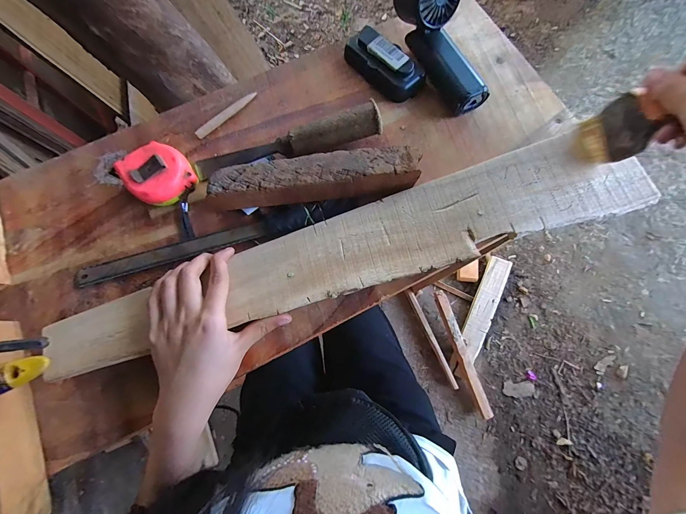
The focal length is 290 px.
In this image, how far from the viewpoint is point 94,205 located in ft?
1.079

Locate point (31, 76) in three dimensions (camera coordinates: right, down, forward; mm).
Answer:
(-1099, -638, 1019)

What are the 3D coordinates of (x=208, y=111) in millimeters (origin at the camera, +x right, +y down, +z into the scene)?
(-167, -181, 358)

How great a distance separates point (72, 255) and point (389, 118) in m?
0.390

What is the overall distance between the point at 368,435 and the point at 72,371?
310 millimetres

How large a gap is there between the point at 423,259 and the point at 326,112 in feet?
0.715

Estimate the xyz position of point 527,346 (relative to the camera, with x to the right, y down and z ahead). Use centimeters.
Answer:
(71.2, 34.7, 111.7)

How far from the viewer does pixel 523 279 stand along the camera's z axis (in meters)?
1.177

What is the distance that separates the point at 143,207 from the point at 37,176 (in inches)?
5.53

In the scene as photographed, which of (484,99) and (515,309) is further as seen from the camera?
(515,309)

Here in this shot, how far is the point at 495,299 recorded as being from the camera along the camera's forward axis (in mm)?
1145

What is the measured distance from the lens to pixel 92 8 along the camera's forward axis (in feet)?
2.406

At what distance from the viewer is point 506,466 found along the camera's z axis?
102.6cm

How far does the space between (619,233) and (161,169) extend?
1548 millimetres

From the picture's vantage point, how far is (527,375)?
1.091 meters

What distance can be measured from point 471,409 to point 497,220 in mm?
1041

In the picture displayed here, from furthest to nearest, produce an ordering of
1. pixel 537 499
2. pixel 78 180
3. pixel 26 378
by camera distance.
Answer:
pixel 537 499, pixel 78 180, pixel 26 378

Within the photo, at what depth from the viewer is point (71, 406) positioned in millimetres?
282

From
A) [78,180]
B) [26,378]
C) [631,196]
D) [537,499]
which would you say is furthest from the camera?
[537,499]

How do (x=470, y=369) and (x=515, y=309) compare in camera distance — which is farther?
(x=515, y=309)

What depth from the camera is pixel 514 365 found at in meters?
1.104

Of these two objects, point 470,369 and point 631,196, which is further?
point 470,369

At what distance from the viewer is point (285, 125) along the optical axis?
0.355 metres
